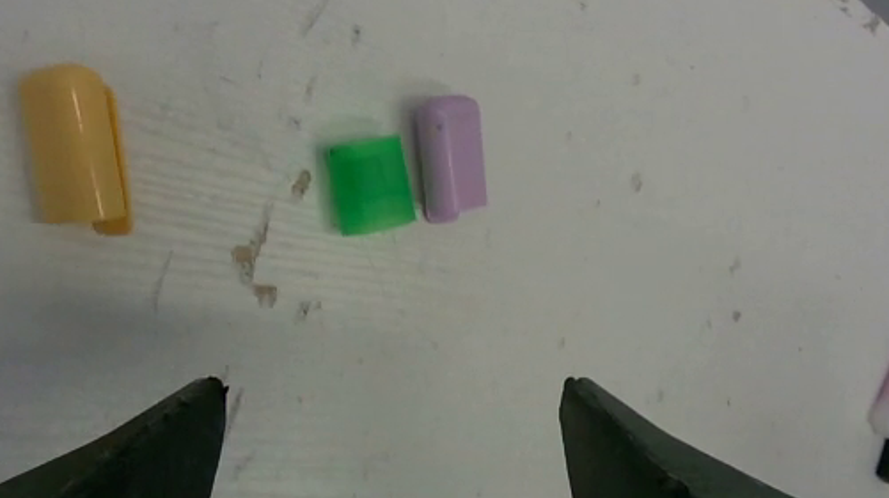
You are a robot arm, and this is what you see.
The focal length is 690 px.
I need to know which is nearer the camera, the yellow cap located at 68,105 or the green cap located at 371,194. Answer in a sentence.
Checking the yellow cap located at 68,105 against the green cap located at 371,194, the one with less depth is the yellow cap.
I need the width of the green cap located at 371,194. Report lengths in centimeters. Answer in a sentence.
To grasp the green cap located at 371,194, the gripper must open about 2.5 cm.
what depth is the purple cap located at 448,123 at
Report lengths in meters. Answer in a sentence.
In this image, the depth of the purple cap located at 448,123 is roughly 0.237 m.
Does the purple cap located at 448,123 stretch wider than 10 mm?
yes
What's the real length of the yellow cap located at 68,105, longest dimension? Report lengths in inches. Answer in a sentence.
Along its longest axis, the yellow cap located at 68,105 measures 1.5 in.
